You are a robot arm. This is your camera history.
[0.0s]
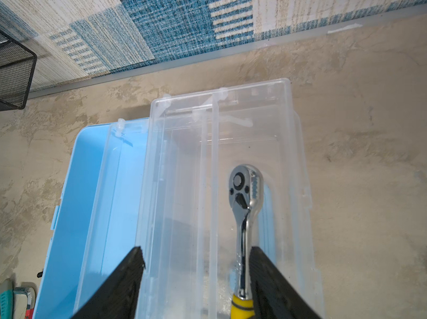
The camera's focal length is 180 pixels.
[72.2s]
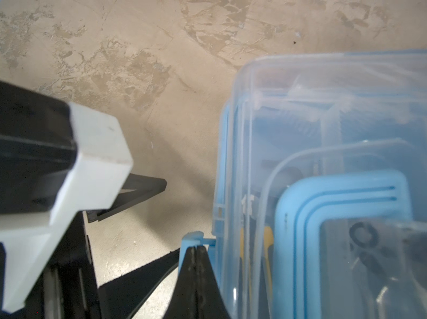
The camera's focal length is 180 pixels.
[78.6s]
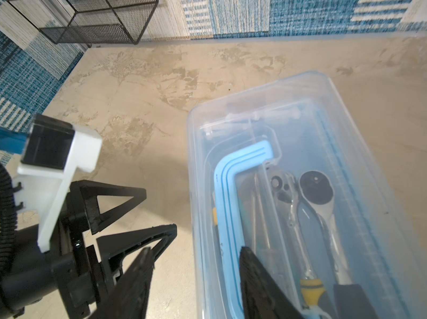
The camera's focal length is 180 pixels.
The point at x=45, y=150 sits one hundred twelve millimetres from the camera.
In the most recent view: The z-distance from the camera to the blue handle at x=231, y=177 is one hundred sixty-one millimetres.
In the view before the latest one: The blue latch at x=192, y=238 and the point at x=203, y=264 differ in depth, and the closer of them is the point at x=203, y=264.
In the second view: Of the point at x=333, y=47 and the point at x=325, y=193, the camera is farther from the point at x=333, y=47.
